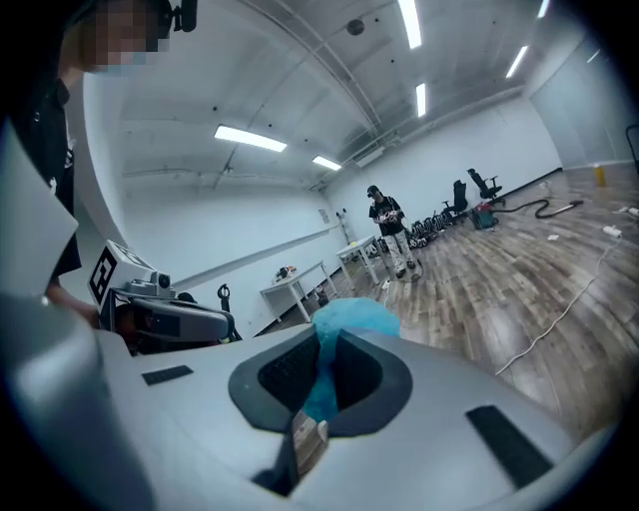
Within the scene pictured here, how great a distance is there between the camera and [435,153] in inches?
129.70

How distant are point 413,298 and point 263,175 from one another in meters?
3.92

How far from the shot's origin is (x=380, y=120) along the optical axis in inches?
128.25

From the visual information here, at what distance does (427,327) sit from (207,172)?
3738mm

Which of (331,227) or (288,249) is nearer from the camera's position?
(288,249)

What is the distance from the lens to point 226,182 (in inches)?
107.48

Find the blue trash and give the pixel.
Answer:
(355, 317)

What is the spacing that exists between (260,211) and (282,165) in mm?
1327

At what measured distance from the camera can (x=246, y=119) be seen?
5.974ft

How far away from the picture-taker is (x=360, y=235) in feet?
17.73

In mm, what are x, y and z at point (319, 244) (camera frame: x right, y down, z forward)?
(-160, -167, 4576)

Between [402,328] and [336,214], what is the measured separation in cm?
491.6

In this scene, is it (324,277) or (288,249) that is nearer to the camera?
(288,249)

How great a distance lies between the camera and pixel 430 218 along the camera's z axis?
382.7 centimetres

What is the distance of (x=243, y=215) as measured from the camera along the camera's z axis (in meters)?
2.93

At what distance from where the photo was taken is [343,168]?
16.318 feet

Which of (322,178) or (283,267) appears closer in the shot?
(283,267)

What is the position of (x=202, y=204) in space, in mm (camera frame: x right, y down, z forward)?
(-2288, -851, 2301)
